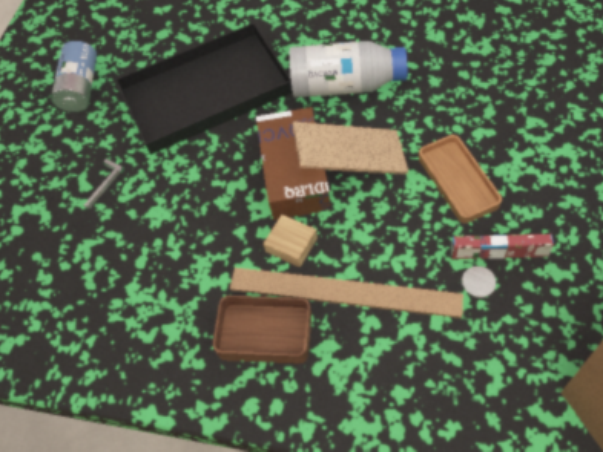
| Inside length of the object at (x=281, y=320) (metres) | 0.065 |
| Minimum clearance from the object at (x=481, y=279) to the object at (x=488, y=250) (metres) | 0.007 |
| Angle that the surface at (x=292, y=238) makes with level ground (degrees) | 0 |
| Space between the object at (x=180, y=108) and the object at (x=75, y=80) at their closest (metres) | 0.023 |
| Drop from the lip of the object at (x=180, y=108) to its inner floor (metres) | 0.015 |
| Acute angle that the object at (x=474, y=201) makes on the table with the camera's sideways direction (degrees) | 66 |
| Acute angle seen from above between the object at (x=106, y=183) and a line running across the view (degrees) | 59 |
